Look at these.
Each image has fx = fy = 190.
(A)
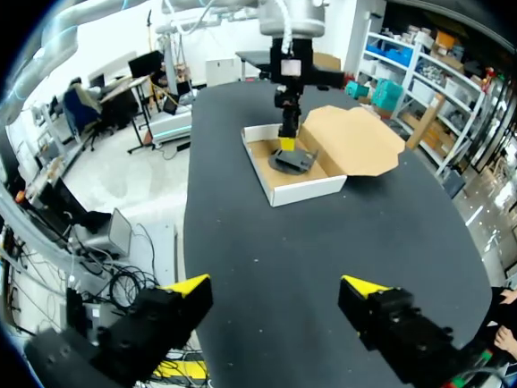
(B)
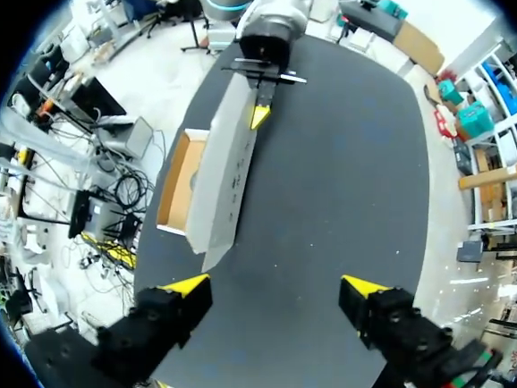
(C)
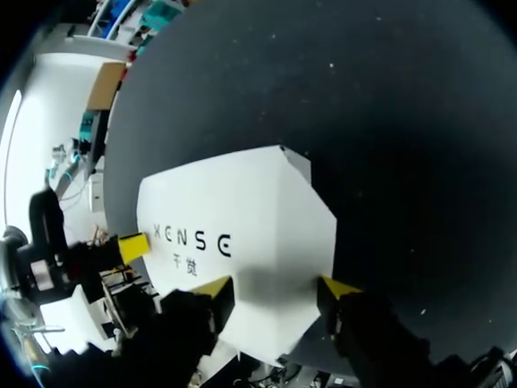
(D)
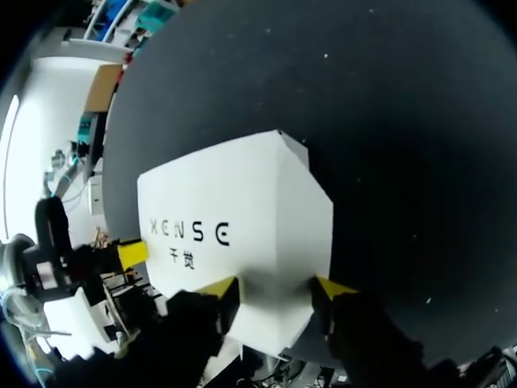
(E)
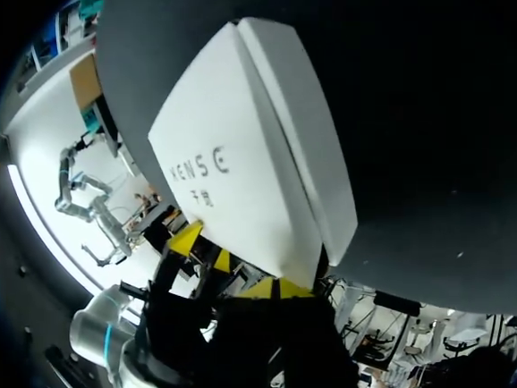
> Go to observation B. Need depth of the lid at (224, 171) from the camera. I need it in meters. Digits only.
0.19
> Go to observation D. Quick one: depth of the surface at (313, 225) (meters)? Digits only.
0.11
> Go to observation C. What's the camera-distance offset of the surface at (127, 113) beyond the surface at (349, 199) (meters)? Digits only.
0.27
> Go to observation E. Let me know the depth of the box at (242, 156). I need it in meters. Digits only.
0.09
